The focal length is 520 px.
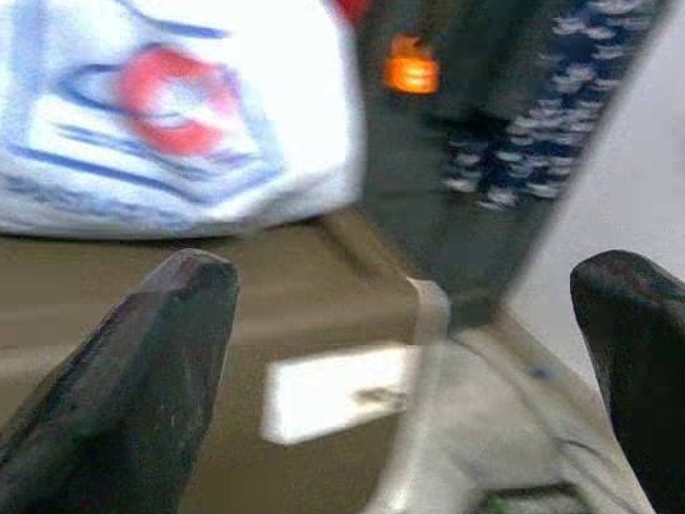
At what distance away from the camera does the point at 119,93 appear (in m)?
0.307

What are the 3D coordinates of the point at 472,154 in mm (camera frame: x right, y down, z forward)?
(242, -191, 950)

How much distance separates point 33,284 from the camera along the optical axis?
0.309m

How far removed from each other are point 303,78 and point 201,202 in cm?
13.2

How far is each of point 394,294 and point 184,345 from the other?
0.954 ft

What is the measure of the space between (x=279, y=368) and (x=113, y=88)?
0.193 metres

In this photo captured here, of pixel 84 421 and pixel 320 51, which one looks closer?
pixel 84 421

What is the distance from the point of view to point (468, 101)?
876 mm

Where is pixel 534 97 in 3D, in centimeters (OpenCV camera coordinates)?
(33.7, -27.9, 88.3)

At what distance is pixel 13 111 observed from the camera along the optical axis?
0.301 metres

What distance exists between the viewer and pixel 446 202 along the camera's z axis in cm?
101.6

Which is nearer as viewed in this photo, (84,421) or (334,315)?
(84,421)

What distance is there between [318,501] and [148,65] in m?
0.306

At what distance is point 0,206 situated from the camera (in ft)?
1.034

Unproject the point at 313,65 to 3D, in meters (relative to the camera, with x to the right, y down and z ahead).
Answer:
(-0.023, -0.153, 0.412)

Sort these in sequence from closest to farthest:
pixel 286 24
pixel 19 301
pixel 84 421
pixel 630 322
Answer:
1. pixel 84 421
2. pixel 630 322
3. pixel 19 301
4. pixel 286 24

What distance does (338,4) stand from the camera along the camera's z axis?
444mm

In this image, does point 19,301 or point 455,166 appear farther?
point 455,166

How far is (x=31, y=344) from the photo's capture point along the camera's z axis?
0.261 metres

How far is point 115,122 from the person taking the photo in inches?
12.33

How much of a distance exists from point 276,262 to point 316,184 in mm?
71

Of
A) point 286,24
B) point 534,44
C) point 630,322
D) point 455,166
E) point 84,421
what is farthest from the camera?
point 455,166

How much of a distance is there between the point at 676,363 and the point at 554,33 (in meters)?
0.910
